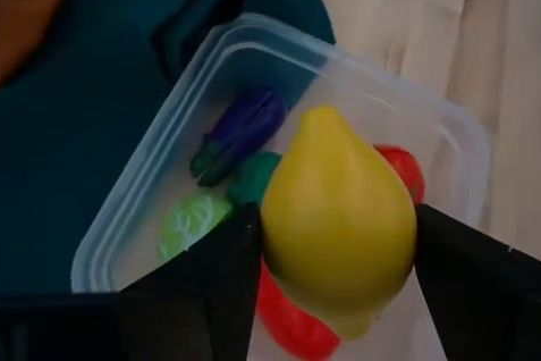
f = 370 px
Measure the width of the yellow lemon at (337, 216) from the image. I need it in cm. 4.4 centimeters.
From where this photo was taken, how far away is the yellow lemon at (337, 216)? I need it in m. 0.088 meters.
